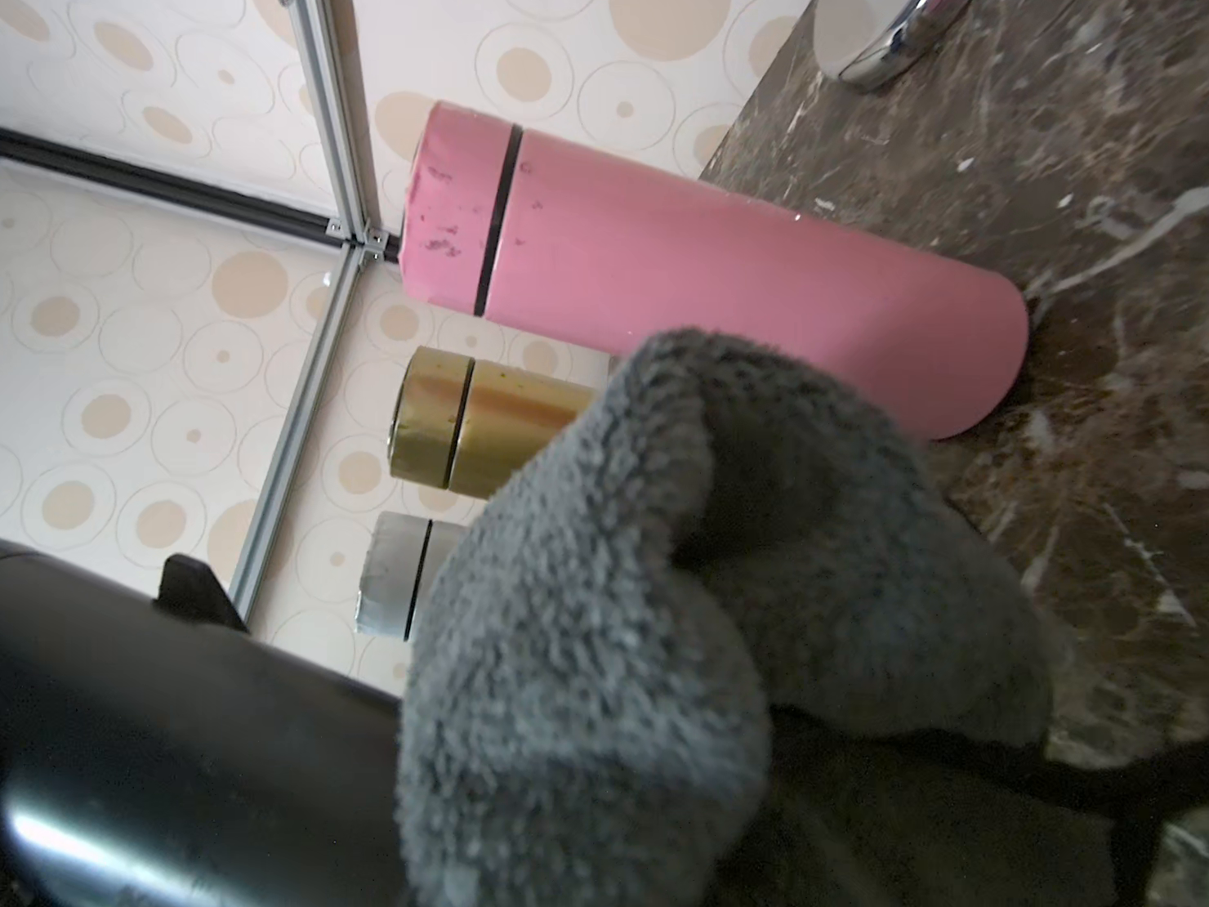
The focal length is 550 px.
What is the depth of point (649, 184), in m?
0.179
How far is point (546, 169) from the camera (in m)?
0.172
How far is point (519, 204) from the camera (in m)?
0.170
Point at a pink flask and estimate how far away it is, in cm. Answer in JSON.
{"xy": [565, 242], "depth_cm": 17.3}
